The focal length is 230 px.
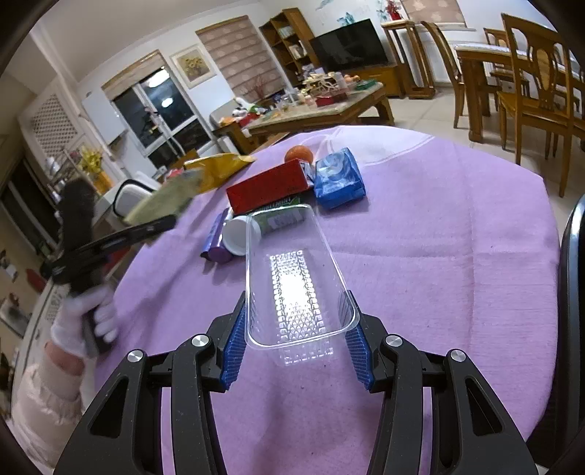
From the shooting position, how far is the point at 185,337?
0.187 metres

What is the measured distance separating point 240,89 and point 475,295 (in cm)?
414.6

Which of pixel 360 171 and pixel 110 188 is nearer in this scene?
pixel 360 171

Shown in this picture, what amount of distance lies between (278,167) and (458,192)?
0.555 feet

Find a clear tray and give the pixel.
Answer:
(293, 278)

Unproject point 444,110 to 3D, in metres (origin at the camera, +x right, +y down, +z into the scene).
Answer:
(1.578, -1.412, 1.671)

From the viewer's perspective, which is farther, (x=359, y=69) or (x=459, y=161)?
(x=359, y=69)

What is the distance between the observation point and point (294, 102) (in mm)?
1989

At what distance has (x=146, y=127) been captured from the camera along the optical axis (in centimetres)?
255.0

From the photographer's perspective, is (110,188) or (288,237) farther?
(110,188)

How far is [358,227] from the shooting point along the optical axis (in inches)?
7.49

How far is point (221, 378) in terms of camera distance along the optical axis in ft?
0.218

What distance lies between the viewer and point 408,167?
0.676 ft

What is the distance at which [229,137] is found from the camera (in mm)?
2814

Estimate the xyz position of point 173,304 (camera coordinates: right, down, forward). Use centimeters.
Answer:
(-13.9, 6.9, 22.8)

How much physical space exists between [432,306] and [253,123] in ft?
8.652

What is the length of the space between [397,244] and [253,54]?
14.666 ft

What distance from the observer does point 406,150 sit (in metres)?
0.223
